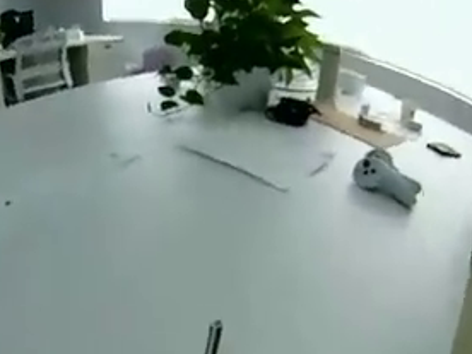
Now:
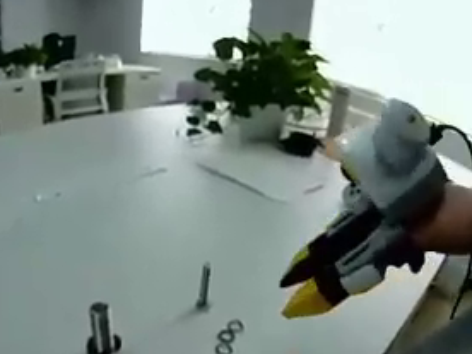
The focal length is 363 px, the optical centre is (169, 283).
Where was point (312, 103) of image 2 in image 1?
[301, 64]
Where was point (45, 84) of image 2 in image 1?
[3, 63]
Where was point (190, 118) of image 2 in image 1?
[163, 89]
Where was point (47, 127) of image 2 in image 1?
[7, 111]
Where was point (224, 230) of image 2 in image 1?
[223, 236]
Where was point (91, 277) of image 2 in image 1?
[57, 331]
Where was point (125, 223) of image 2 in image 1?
[96, 238]
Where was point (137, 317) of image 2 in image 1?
out of view
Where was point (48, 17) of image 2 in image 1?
out of view
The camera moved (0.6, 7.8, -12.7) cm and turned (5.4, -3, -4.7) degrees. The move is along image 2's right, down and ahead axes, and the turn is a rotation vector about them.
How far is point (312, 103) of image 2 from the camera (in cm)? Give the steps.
Same point in image 1: (301, 64)
Lens distortion: too large to triangulate
Depth by eye ≈ 99.2 cm
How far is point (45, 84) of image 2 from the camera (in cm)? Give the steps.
Same point in image 1: (3, 63)
Lens distortion: too large to triangulate
Depth by eye ≈ 287.6 cm
